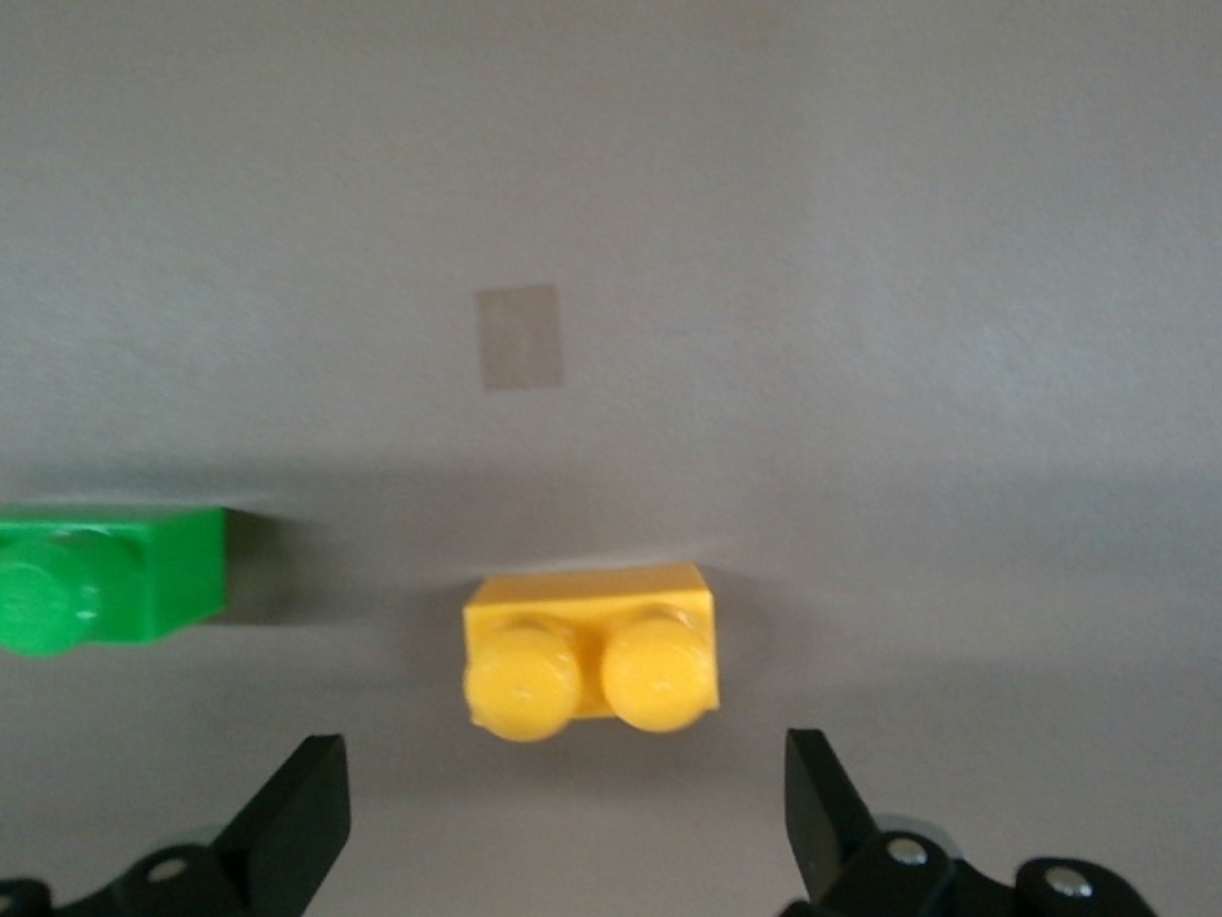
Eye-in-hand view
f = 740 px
I'm curious how long the yellow block is. A rough figure will do. Answer: 0.06m.
Verify: width of the yellow block > 0.02m? Answer: Yes.
Looking at this photo, what's the depth of the yellow block? A rough figure will do. Answer: 0.18m.
